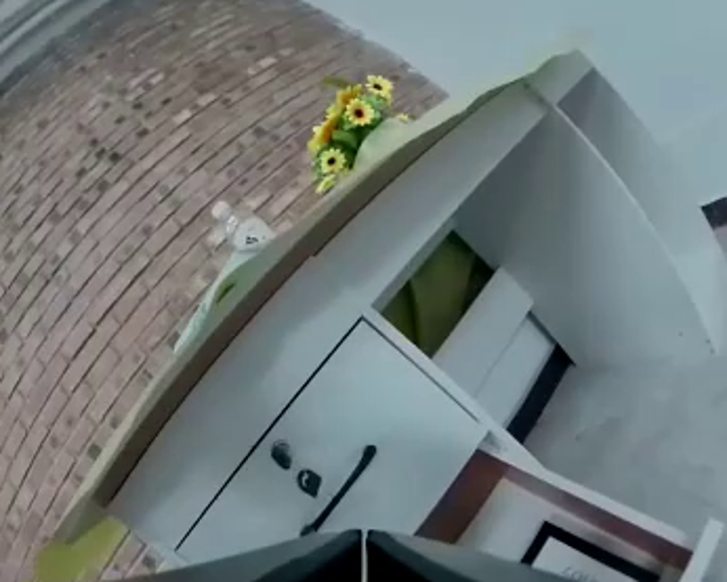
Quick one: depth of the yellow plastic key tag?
not in frame
Estimate how far from the lens the point at <465, 175> is.
16.6 inches
